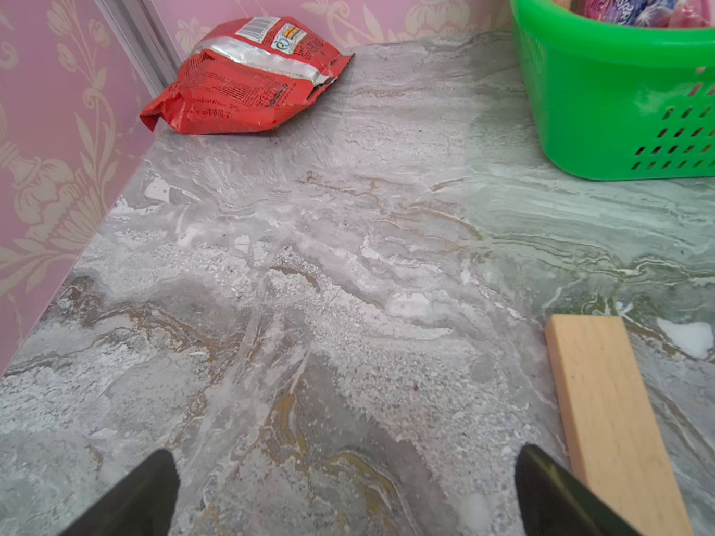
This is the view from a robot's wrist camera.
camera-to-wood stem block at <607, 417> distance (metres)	0.137
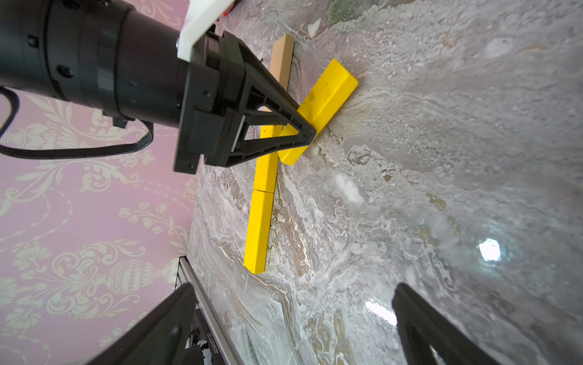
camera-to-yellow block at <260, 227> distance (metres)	0.245
